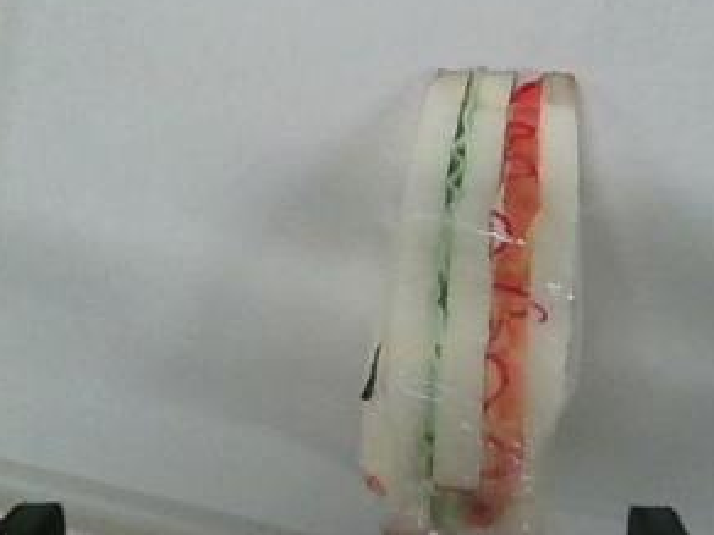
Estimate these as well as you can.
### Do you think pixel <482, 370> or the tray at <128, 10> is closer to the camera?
pixel <482, 370>

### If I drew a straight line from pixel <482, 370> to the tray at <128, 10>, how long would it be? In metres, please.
~0.170 m

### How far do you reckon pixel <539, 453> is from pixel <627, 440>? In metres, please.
~0.097 m

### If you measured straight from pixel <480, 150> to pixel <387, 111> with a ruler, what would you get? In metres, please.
~0.057 m

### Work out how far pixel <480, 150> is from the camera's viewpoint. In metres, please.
~0.267 m

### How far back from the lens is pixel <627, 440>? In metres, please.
~0.337 m

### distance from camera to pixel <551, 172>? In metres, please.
~0.266 m

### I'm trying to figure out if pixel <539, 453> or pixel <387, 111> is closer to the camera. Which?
pixel <539, 453>

